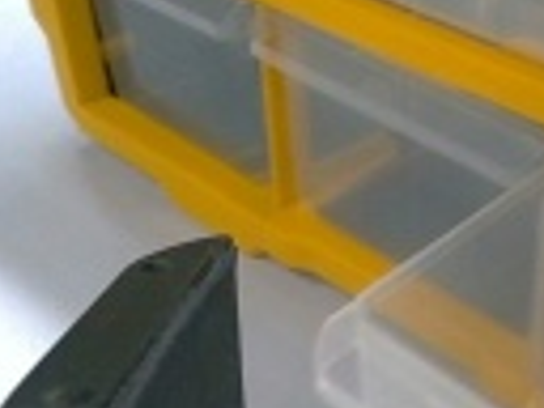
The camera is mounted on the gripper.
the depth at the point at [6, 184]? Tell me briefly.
Approximately 42.4 centimetres.
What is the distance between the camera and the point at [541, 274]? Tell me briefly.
23.1 centimetres, roughly.
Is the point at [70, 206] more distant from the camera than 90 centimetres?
no
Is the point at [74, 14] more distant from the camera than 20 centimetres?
yes
